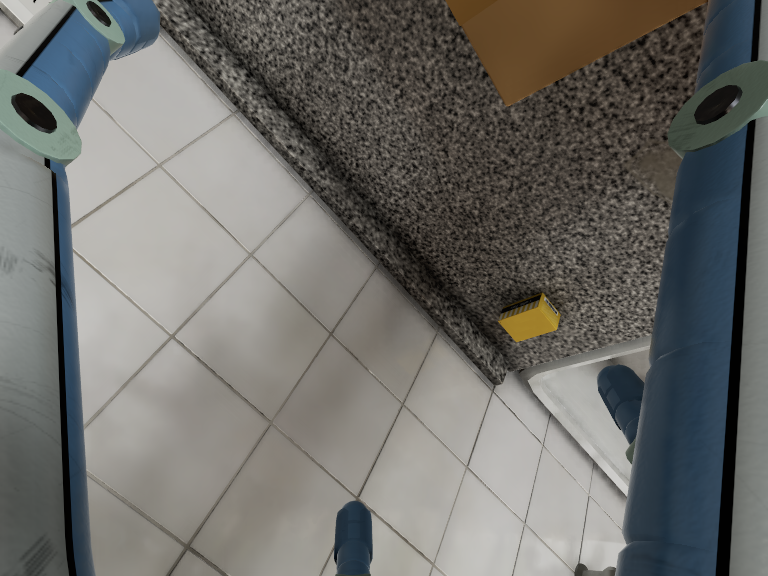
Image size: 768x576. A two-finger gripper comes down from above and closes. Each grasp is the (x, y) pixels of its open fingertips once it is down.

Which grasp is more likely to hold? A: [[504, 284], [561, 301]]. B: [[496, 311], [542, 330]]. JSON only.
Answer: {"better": "B", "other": "slips"}

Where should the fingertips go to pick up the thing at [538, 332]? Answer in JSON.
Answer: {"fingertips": [[499, 311], [546, 293]]}

